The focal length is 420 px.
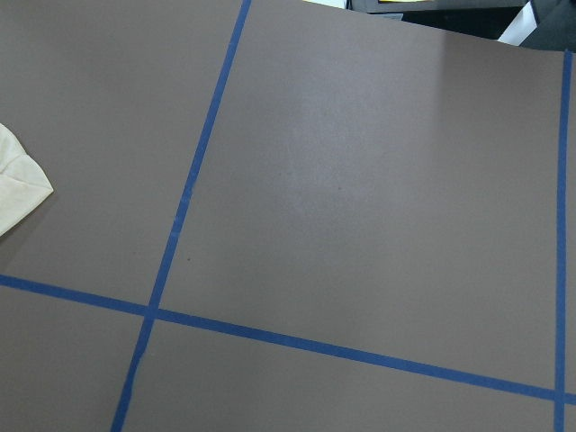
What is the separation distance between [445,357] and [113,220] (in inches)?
13.94

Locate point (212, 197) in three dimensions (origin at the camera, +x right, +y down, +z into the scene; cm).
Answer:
(-8.0, -1.8, 43.4)

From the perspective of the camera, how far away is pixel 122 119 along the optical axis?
0.45 meters

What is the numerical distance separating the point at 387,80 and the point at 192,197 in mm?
263

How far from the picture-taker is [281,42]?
495 millimetres

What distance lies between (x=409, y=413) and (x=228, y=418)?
16.6cm

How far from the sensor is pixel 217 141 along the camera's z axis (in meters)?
0.45

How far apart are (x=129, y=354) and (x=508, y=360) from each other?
0.36 m

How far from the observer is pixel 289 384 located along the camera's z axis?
0.39 metres

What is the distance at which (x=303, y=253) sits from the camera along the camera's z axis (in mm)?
423

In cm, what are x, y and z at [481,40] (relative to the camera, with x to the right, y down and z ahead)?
(23.8, -21.6, 51.3)

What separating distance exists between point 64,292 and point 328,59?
0.38 m

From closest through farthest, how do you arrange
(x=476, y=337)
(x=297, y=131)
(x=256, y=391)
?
(x=256, y=391) → (x=476, y=337) → (x=297, y=131)

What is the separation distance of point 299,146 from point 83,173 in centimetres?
22.9

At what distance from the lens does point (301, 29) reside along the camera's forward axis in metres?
0.50

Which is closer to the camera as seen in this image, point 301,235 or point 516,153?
point 301,235

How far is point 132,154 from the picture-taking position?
0.44 metres

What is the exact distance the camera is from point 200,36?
0.49m

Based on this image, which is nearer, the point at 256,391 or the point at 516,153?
the point at 256,391

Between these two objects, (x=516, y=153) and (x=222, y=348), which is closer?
(x=222, y=348)

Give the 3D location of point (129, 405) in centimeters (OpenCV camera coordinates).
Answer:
(-14.3, 17.1, 37.2)

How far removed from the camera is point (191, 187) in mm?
436

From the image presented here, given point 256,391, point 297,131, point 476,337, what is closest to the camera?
point 256,391
